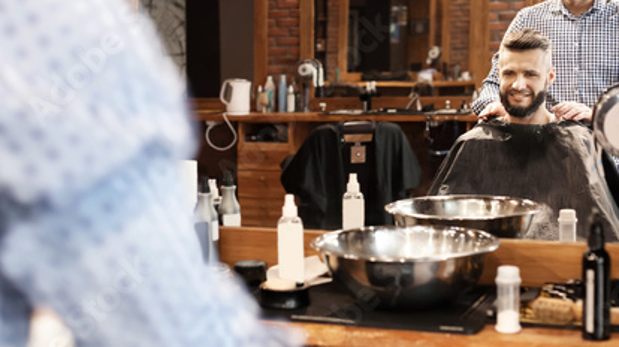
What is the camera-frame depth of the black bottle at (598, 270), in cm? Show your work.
Opposite edges: (596, 215), (595, 340)
Real span parallel to the image plane ≈ 25.6 cm
Apparent span = sqrt((596 - 595)^2 + (340 - 215)^2) = 125 px
Focal length ≈ 780 px
Distance from the camera = focal length * real span / apparent span = 780 * 25.6 / 125 = 159.7 cm
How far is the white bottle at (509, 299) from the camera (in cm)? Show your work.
Opposite edges: (508, 265), (508, 333)
Real span parallel to the image plane ≈ 14.6 cm
Apparent span = 333 - 265 = 68 px
Distance from the camera = focal length * real span / apparent span = 780 * 14.6 / 68 = 167.5 cm
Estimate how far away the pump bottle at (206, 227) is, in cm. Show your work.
Opposite edges: (205, 178), (206, 262)
Real span parallel to the image plane ≈ 23.6 cm
Apparent span = sqrt((206 - 205)^2 + (262 - 178)^2) = 84 px
Distance from the camera = focal length * real span / apparent span = 780 * 23.6 / 84 = 219.1 cm
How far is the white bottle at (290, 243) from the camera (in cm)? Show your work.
Opposite edges: (289, 193), (291, 281)
Real span parallel to the image plane ≈ 22.8 cm
Apparent span = sqrt((291 - 289)^2 + (281 - 193)^2) = 88 px
Distance from the camera = focal length * real span / apparent span = 780 * 22.8 / 88 = 202.1 cm
